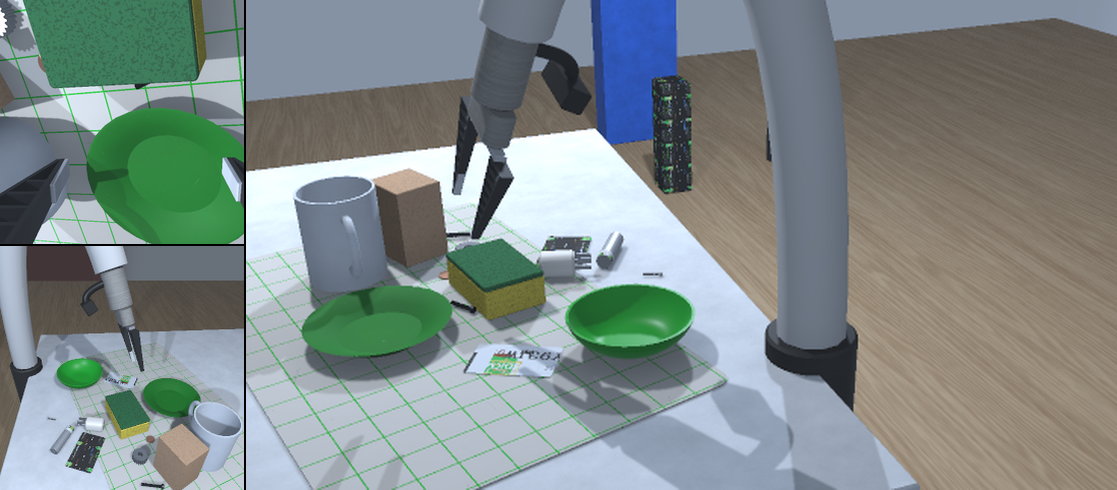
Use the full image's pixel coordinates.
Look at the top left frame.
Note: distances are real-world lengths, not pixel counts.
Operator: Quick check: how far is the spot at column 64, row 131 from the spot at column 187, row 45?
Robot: 15.8 centimeters
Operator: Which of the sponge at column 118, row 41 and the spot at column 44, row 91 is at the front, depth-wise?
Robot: the sponge at column 118, row 41
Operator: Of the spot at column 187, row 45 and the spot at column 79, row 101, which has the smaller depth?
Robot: the spot at column 187, row 45
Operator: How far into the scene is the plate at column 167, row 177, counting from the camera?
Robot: 29.9 centimeters
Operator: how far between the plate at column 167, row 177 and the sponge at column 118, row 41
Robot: 13.6 centimeters
